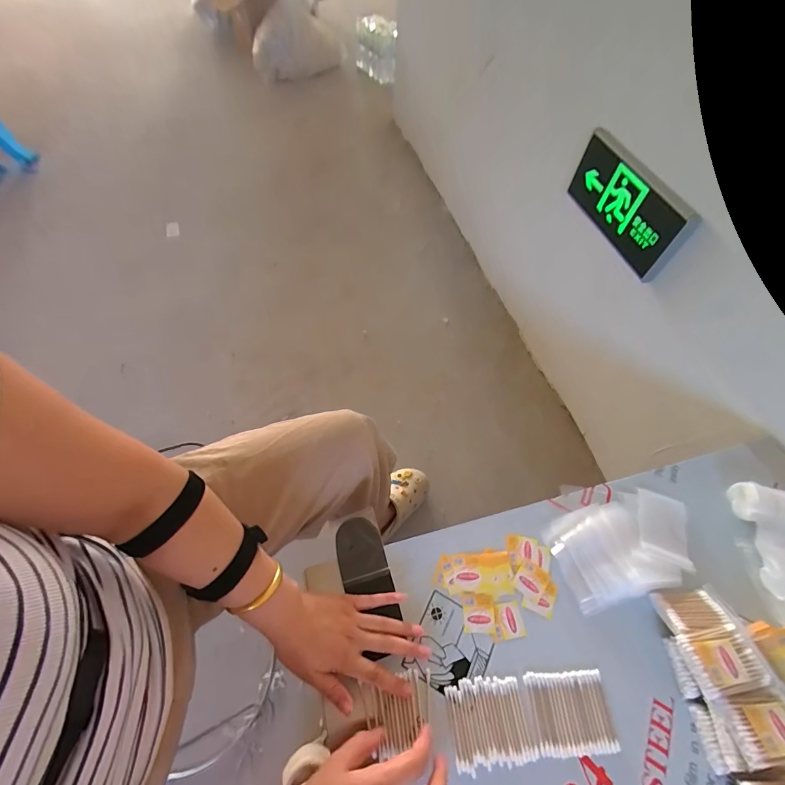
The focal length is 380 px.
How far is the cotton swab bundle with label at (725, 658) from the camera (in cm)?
42.2
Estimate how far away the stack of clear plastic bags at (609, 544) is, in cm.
52.0
